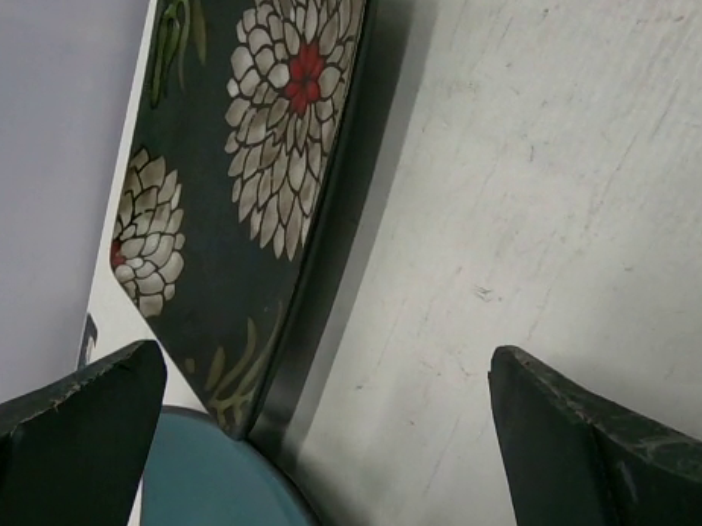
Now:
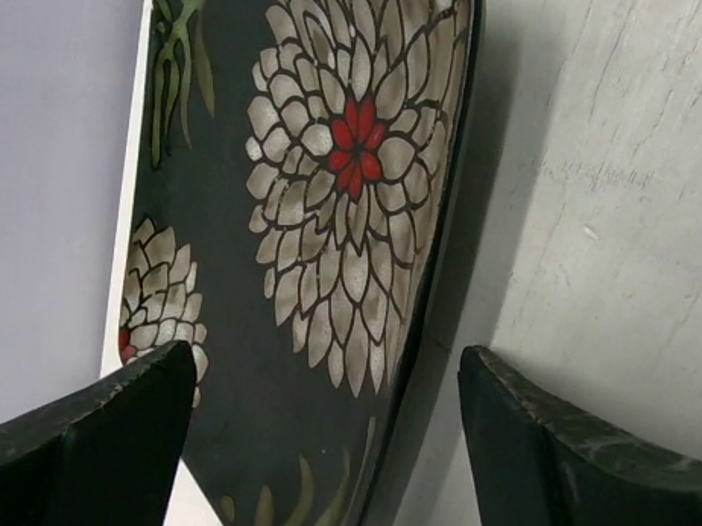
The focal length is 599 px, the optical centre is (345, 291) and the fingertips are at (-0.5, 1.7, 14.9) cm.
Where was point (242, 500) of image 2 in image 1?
[201, 359]
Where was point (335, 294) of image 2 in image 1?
[282, 188]
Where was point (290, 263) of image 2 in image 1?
[253, 172]
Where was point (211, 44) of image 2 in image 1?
[207, 7]
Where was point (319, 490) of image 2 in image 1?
[260, 340]
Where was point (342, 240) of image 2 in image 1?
[290, 148]
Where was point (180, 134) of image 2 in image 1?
[176, 79]
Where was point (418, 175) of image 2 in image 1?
[340, 90]
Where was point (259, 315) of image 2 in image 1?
[226, 217]
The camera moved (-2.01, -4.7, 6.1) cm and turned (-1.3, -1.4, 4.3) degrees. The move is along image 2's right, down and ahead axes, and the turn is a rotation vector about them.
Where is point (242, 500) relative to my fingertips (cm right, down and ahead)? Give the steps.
Same point in image 1: (201, 359)
Lens distortion: small
Without the rotation = (201, 359) rotated by (1.3, 1.4, -4.3) degrees = (222, 355)
Disparity in y = 355 - 500 = -145 px
Pixels from centre = 355 - 291 = 64 px
Depth = (focal length * move down - pixels from centre * move ahead) / disparity = (599 * (-4.7) - 64 * 6.1) / (-145) = (-2815.3 - 390.4) / (-145) = -3205.7 / (-145) = 22.1 cm
Right of the camera = (x - centre x) * depth / focal length = (242 - 345) * 22.1 / 599 = -3.8 cm
Down from the camera = (y - centre y) * depth / focal length = (500 - 291) * 22.1 / 599 = 7.7 cm
Offset = (right, down, depth) - fingertips = (-3.8, 7.7, 22.1) - (-0.5, 1.7, 14.9) = (-3.3, 6.0, 7.2) cm
If I closed now, would that point be between the fingertips? no
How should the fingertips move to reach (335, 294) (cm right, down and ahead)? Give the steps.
Same point in image 1: (282, 188)
Lens distortion: small
Without the rotation = (282, 188) rotated by (1.3, 1.4, -4.3) degrees = (288, 179)
Disparity in y = 179 - 294 = -115 px
Pixels from centre = 179 - 291 = -112 px
Depth = (focal length * move down - pixels from centre * move ahead) / disparity = (599 * (-4.7) - (-112) * 6.1) / (-115) = (-2815.3 - (-683.2)) / (-115) = -2132.1 / (-115) = 18.5 cm
Right of the camera = (x - centre x) * depth / focal length = (335 - 345) * 18.5 / 599 = -0.3 cm
Down from the camera = (y - centre y) * depth / focal length = (294 - 291) * 18.5 / 599 = 0.1 cm
Offset = (right, down, depth) - fingertips = (-0.3, 0.1, 18.5) - (-0.5, 1.7, 14.9) = (0.2, -1.6, 3.6) cm
If I closed now, would that point be between the fingertips? no
